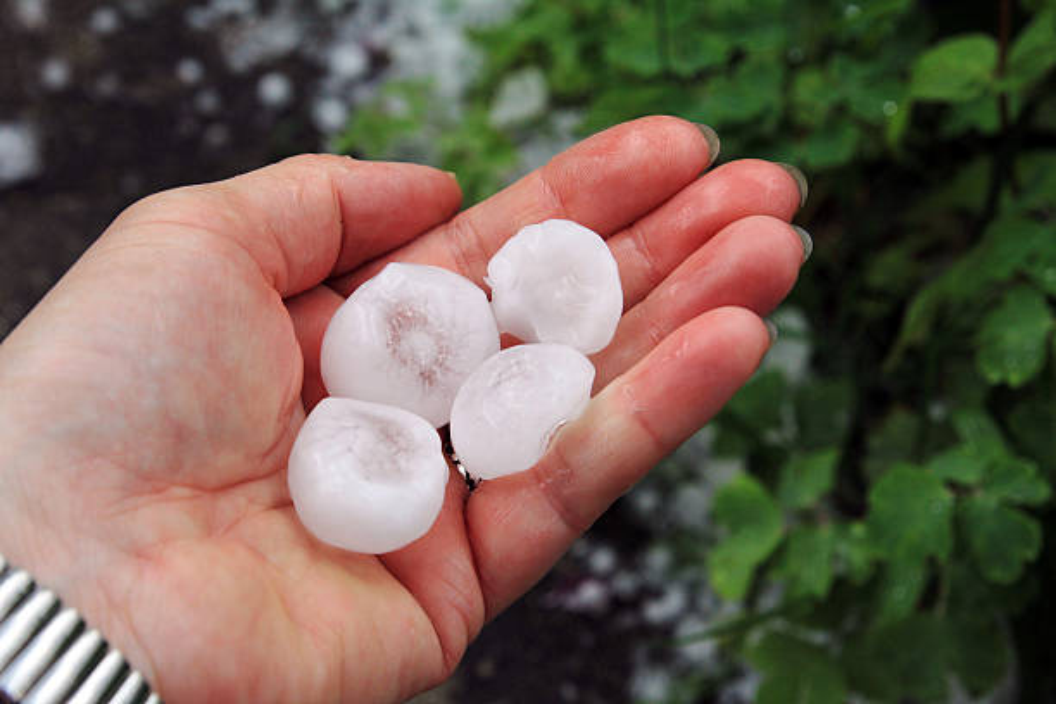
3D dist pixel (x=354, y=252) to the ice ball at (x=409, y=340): 2.4 cm
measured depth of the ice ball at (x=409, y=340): 24.3 cm
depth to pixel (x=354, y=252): 25.7 cm
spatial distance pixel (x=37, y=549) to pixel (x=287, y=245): 6.7 cm
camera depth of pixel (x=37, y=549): 20.5 cm
